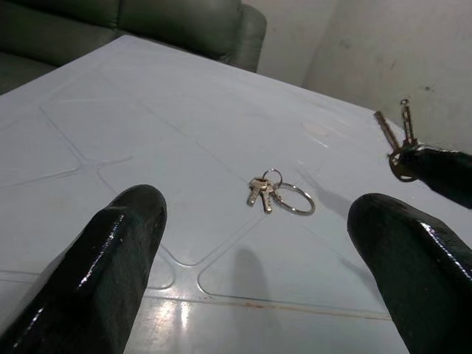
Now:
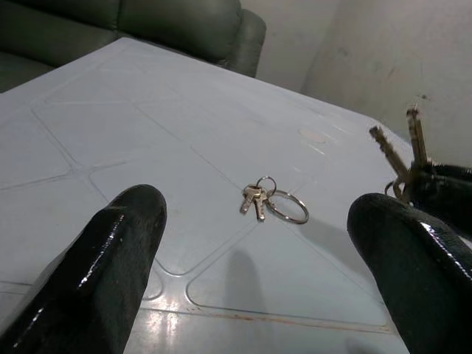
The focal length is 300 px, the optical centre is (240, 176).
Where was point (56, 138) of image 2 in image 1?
[64, 135]
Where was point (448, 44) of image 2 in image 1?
[450, 35]
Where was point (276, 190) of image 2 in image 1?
[282, 183]
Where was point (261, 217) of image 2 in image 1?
[268, 209]
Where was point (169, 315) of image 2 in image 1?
[182, 303]
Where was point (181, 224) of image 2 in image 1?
[190, 217]
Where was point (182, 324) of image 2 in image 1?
[195, 311]
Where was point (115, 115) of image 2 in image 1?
[120, 112]
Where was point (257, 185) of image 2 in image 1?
[263, 178]
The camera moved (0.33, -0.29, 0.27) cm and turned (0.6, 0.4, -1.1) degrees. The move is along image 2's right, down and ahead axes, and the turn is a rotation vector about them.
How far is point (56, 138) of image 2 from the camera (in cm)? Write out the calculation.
Match in image 1: (64, 135)
Lens distortion: small
With the camera's turn undone = (64, 135) rotated by (-0.6, -0.4, 1.1) degrees = (62, 135)
Shift in x = 62 - 56 = 6 px, too small to triangulate
Estimated depth ~ 24.0 cm
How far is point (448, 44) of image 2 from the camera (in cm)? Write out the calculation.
Match in image 1: (450, 35)
Lens distortion: small
With the camera's turn undone = (450, 35) rotated by (-0.6, -0.4, 1.1) degrees = (449, 43)
Shift in x = 449 - 448 = 1 px, too small to triangulate
Estimated depth ~ 89.6 cm
